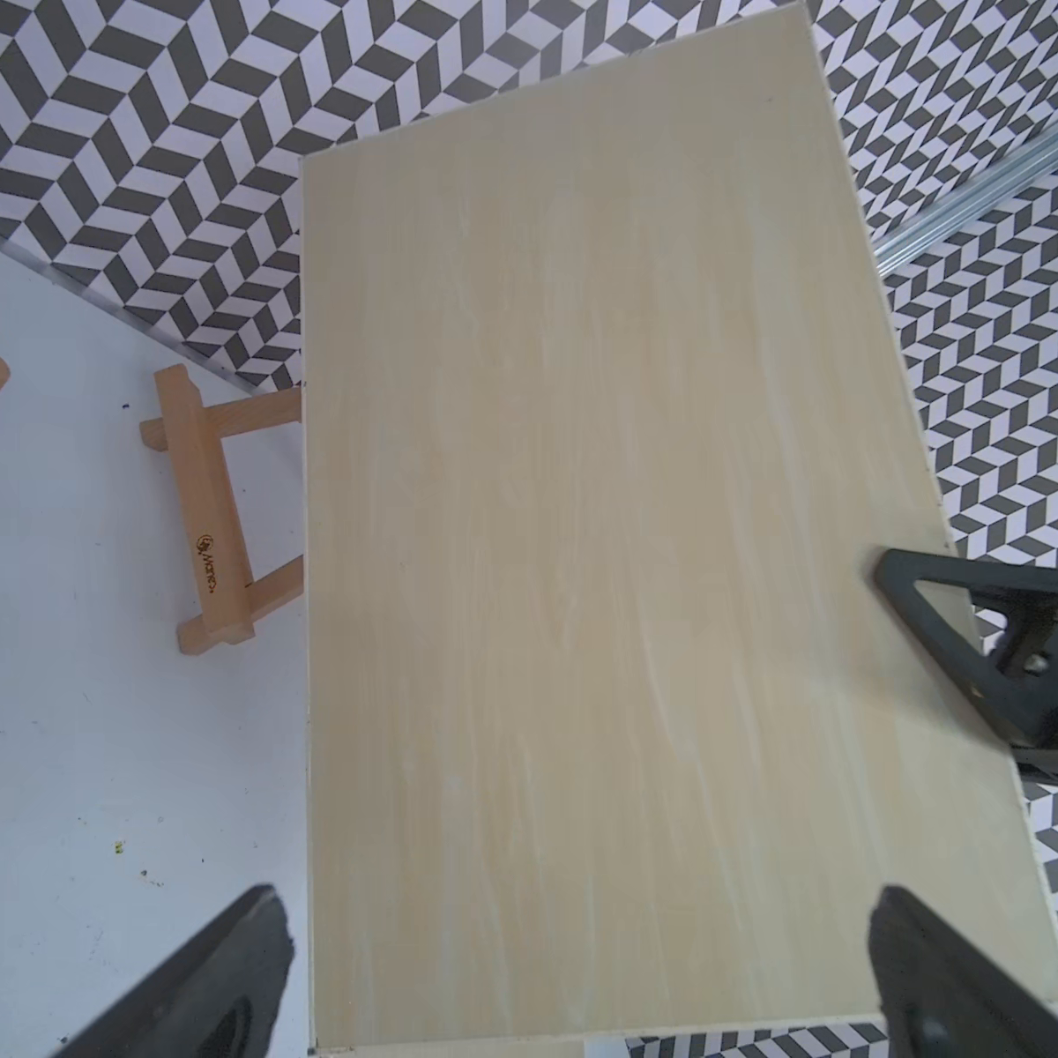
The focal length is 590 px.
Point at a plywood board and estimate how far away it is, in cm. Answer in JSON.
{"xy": [643, 743], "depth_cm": 25.1}
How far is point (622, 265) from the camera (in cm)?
30.5
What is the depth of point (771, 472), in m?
0.268
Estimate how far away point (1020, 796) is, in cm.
22.3
